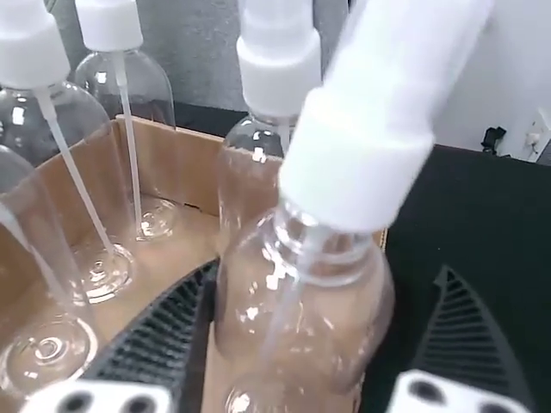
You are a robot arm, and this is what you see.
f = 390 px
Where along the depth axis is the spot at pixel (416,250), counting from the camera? 0.210 m
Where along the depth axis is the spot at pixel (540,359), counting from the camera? 0.166 m
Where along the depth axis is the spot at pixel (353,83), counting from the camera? 0.073 m
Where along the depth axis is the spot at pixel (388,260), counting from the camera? 0.205 m
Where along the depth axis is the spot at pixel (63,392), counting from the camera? 0.071 m
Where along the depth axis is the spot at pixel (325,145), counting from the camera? 0.075 m
